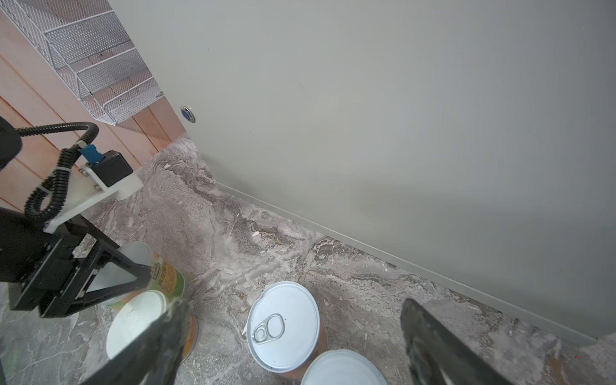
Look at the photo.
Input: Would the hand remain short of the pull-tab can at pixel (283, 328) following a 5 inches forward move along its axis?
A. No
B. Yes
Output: A
